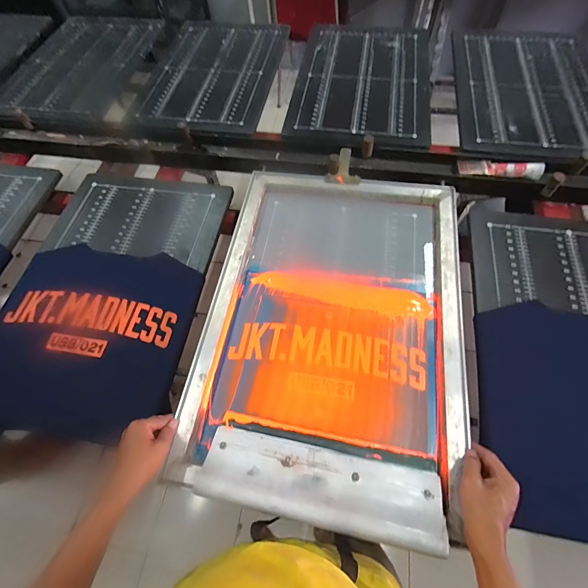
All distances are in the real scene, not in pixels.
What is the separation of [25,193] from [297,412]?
2.792 feet

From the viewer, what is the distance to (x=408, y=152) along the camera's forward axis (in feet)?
2.558

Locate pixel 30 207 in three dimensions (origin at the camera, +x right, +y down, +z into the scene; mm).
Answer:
(-645, -211, 784)

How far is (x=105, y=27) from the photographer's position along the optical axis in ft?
3.704

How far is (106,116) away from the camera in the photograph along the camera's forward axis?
927 millimetres

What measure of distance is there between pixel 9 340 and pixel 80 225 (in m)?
0.288

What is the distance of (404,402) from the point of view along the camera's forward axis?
1.777 ft

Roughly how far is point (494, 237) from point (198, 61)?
103.5cm

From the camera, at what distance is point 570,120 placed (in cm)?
81.8

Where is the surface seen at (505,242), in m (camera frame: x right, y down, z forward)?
(0.445, -0.108, 0.674)

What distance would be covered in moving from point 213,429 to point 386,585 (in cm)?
32.5

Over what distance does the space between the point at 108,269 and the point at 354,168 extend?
0.604 meters

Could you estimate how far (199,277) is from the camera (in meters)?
0.683

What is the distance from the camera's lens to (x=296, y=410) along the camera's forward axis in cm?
54.3

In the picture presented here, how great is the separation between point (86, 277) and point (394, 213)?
68.2cm

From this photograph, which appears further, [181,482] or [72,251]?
[72,251]

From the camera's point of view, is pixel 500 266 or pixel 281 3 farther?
pixel 281 3

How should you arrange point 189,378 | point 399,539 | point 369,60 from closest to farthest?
point 399,539, point 189,378, point 369,60

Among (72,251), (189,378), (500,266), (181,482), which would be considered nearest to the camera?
(181,482)

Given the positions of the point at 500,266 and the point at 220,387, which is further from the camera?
the point at 500,266

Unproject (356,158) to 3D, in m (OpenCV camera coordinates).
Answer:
(0.152, -0.329, 0.779)

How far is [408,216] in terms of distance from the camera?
2.332 feet

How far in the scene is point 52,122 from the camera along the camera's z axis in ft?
2.975
